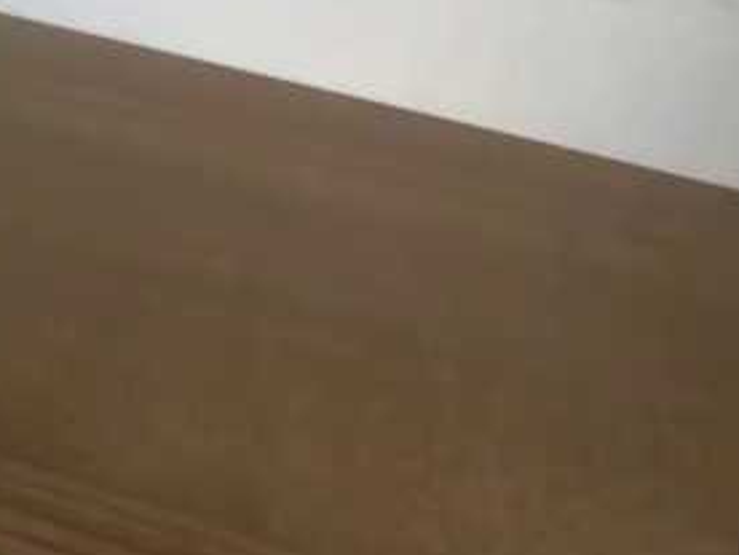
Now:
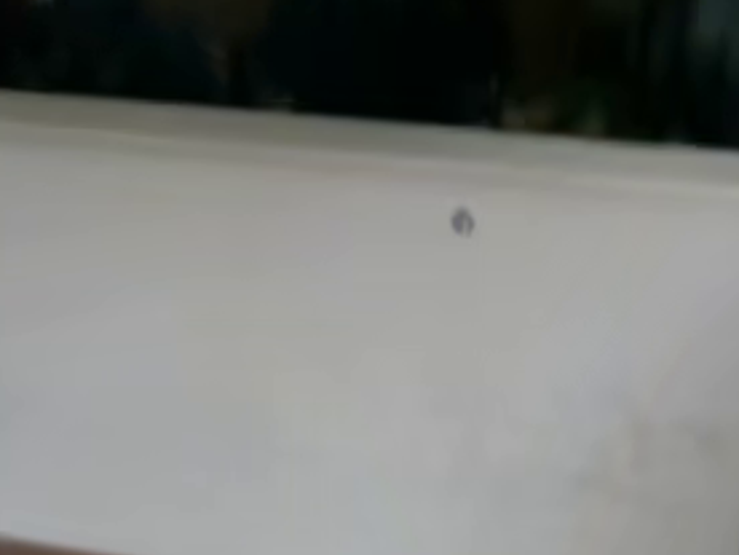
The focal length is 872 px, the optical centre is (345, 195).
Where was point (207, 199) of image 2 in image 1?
out of view
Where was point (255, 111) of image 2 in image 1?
out of view
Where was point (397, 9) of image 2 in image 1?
out of view
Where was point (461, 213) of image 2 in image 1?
out of view
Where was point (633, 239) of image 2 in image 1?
out of view
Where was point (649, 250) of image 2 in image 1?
out of view
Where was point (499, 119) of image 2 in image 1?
out of view
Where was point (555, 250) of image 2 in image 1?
out of view
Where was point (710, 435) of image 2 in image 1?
out of view
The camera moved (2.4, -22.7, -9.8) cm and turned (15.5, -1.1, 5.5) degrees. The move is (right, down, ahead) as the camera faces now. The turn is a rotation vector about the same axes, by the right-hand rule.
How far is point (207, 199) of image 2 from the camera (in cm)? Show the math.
Same point in image 1: out of view, so can't triangulate
Depth by eye: about 66.3 cm
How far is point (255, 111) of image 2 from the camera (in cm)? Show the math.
Same point in image 1: out of view, so can't triangulate
Depth by eye: about 64.7 cm
